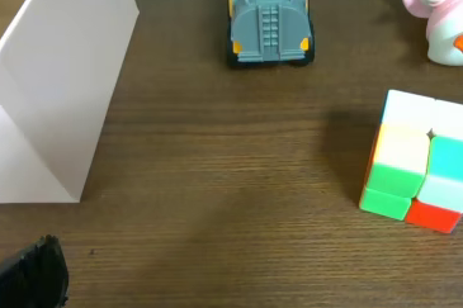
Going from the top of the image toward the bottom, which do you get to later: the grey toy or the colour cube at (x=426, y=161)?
the colour cube

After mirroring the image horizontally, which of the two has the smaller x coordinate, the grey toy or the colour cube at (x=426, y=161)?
the colour cube

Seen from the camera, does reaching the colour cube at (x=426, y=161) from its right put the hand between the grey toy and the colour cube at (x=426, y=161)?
no

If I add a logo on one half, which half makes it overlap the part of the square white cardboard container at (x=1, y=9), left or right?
left

